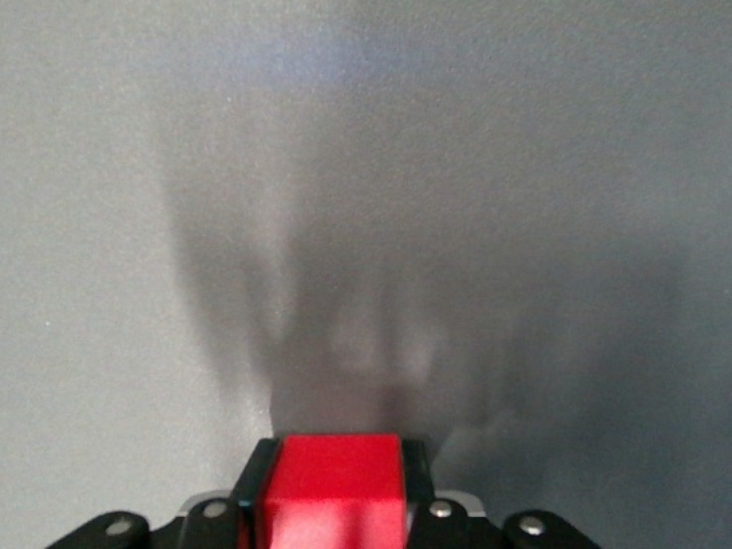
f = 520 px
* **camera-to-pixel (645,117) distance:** 12.9 centimetres.
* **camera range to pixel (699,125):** 12.9 centimetres.
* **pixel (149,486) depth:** 16.2 centimetres.
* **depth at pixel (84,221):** 13.9 centimetres.
